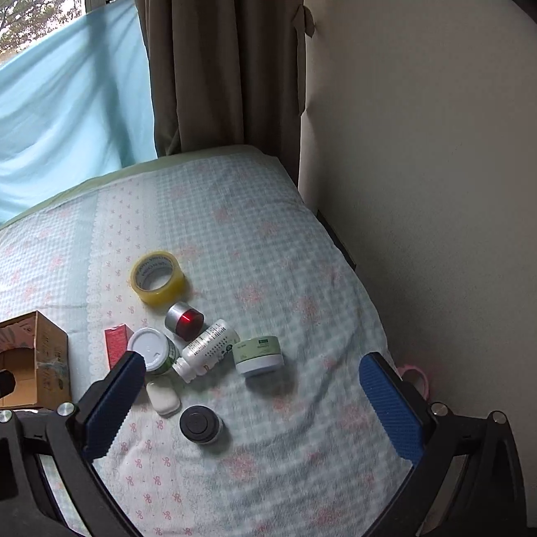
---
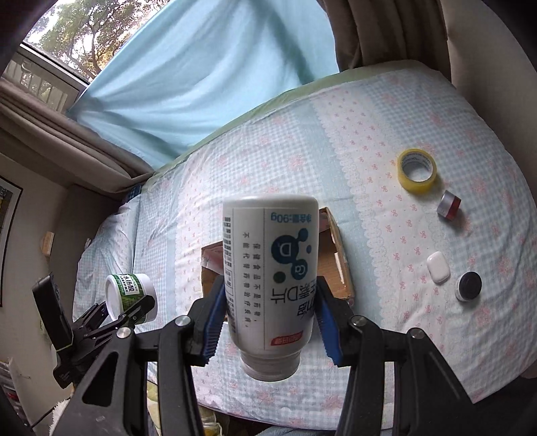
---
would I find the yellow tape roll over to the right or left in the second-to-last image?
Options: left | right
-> left
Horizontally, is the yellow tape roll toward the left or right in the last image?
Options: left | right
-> right
